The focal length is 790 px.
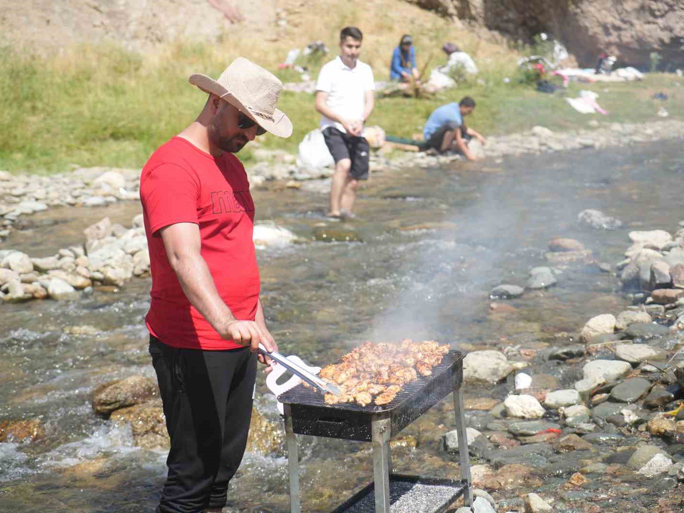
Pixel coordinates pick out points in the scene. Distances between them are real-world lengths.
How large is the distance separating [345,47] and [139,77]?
358 inches

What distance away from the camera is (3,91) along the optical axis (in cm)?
1478

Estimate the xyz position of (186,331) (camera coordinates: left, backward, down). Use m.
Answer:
(0.61, -3.07, 0.29)

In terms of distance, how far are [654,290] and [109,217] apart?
279 inches

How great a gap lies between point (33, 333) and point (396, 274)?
3.53 metres

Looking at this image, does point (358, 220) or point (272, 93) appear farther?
point (358, 220)

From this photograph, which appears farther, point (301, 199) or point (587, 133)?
point (587, 133)

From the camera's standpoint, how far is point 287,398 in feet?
10.5

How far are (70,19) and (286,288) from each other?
17.3m

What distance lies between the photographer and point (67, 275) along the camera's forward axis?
8.03 metres

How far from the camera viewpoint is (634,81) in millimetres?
25696

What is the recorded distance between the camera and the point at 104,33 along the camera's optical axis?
23.0m

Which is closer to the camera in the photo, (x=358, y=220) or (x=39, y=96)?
(x=358, y=220)

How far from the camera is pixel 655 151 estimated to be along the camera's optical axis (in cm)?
1679

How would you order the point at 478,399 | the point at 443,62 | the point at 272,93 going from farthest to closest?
the point at 443,62, the point at 478,399, the point at 272,93

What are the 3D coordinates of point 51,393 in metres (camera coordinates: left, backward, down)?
(1.99, -5.41, 0.94)

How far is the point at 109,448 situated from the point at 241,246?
2153 mm

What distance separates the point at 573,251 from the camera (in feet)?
28.4

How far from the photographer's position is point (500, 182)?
1350 centimetres

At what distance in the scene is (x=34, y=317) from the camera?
7136 millimetres

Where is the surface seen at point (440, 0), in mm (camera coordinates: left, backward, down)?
(-3900, -31235, -10160)

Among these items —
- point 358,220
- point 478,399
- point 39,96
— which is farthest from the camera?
point 39,96

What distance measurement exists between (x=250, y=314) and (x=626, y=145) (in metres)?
16.4
